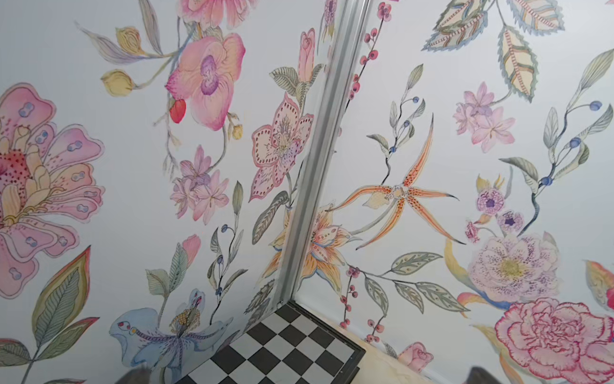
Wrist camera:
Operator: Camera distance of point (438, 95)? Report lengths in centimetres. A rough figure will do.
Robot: Looks like 52 cm.
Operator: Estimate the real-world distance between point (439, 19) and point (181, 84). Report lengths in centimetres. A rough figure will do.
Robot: Around 40 cm.
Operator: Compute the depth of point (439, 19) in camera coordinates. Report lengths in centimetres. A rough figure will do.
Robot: Point (439, 19) sits about 50 cm away.
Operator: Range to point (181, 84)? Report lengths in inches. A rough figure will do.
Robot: About 13 in.
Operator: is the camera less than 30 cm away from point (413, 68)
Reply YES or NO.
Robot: NO
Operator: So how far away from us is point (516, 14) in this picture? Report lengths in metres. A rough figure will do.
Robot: It's roughly 0.46 m from the lens.
